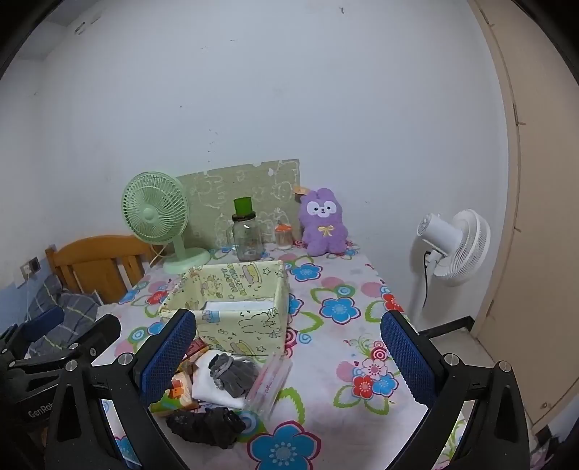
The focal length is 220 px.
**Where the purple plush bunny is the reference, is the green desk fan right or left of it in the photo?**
Left.

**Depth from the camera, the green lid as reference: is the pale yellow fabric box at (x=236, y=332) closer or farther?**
Closer.

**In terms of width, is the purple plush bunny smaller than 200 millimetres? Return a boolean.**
True

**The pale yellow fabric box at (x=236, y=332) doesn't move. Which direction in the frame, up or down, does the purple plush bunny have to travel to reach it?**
Down.

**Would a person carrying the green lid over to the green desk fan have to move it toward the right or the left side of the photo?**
Left.

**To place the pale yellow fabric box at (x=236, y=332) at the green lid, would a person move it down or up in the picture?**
Up.

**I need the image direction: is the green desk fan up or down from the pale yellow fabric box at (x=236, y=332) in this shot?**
Up.

